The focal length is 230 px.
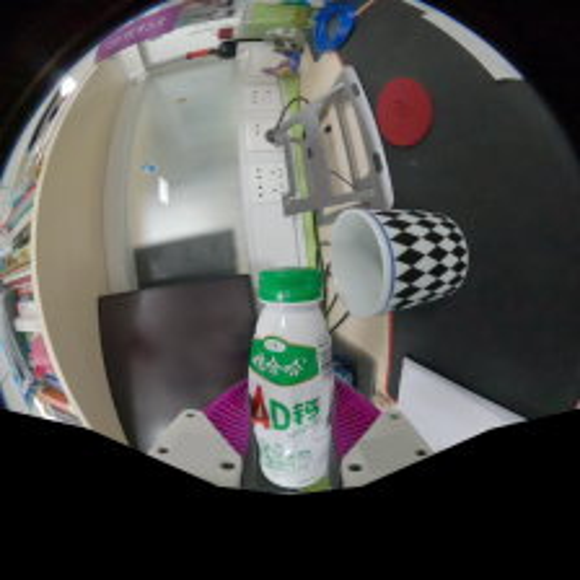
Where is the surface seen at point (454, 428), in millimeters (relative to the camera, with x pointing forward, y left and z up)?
(147, -167, -143)

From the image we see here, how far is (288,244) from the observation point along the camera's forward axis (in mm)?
461

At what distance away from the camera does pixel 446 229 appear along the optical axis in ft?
0.467

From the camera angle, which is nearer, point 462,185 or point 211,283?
point 462,185

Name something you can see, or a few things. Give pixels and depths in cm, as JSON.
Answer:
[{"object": "bottle", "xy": [291, 368], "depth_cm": 9.7}, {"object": "cup", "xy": [415, 255], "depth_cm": 12.9}]

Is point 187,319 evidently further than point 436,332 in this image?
Yes

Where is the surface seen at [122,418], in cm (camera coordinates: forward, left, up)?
(28.8, 33.4, -25.7)

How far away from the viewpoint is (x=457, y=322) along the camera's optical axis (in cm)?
16.4

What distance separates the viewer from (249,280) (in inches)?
15.74

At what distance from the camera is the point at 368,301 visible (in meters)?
0.173

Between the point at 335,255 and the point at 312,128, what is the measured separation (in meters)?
0.239

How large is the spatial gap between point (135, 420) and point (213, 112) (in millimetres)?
691

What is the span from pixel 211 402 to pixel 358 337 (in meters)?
0.283

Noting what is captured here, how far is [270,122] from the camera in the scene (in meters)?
0.397

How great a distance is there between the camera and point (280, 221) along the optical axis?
0.448 metres

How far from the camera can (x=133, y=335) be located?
1.087ft

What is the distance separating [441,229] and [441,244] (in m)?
0.015

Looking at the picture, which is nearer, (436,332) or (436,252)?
(436,252)
